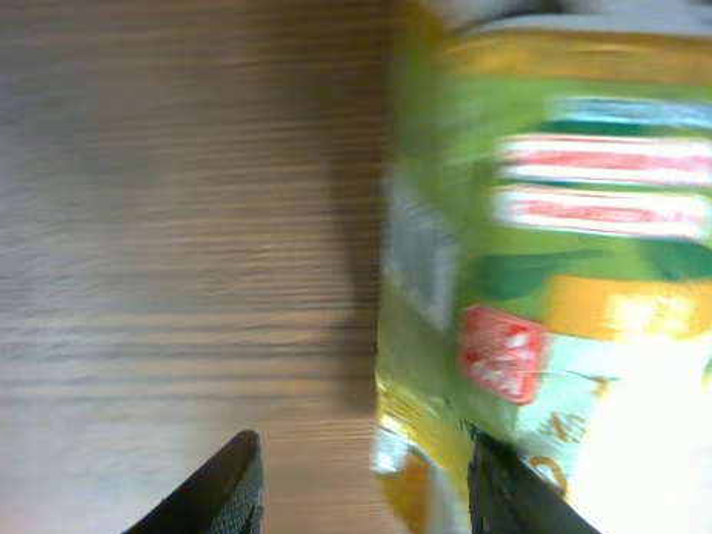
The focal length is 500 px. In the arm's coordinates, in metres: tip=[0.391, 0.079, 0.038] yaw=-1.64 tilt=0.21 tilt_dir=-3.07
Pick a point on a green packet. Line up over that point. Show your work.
Green packet: pixel (620, 166)
Spot straight below the gripper: (359, 299)
Gap right in the picture: about 0.038 m
Gap up in the picture: about 0.053 m
Picture right, in the arm's axes = (cos(yaw), sin(yaw)) = (cos(-1.64), sin(-1.64)) = (-0.069, -0.998)
Picture up, in the arm's axes = (-sin(yaw), cos(yaw)) = (0.998, -0.069)
Move = gap right * picture right + gap up * picture up = 0.038 * (-0.069, -0.998) + 0.053 * (0.998, -0.069) = (0.050, -0.042) m
Goal = tip + move = (0.391, 0.079) + (0.050, -0.042) = (0.441, 0.037) m
Distance to move = sqrt(0.050^2 + (-0.042)^2) = 0.065 m
Already lined up (within 0.02 m)? 0.065 >= 0.02, so no
